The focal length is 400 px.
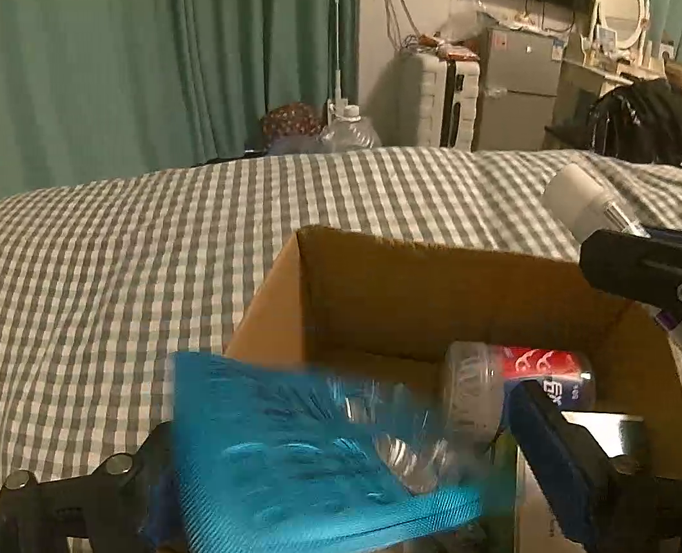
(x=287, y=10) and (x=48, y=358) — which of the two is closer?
(x=48, y=358)

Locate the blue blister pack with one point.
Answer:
(309, 468)

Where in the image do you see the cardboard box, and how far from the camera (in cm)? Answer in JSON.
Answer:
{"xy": [451, 281], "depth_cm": 22.0}

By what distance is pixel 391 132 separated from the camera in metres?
2.026

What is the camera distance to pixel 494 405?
0.610 feet

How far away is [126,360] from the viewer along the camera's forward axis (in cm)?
27.6

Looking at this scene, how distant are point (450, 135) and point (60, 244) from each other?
1574 millimetres

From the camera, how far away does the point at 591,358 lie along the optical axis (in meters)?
0.228

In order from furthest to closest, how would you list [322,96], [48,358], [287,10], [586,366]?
[322,96], [287,10], [48,358], [586,366]

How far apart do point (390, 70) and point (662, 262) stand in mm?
2026

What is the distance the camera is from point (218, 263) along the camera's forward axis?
0.347 m

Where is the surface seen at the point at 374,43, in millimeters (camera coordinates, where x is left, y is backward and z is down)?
(-146, -1723, -1154)

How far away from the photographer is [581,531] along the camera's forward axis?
0.196 ft

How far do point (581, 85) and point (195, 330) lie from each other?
6.742 ft

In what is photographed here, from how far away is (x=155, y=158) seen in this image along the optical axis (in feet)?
4.859

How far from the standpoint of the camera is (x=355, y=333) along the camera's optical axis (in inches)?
10.35

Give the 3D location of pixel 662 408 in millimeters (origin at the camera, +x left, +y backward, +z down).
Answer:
(-156, -139, 65)

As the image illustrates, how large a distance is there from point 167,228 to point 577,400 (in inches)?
15.34

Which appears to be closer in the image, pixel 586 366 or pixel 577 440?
pixel 577 440
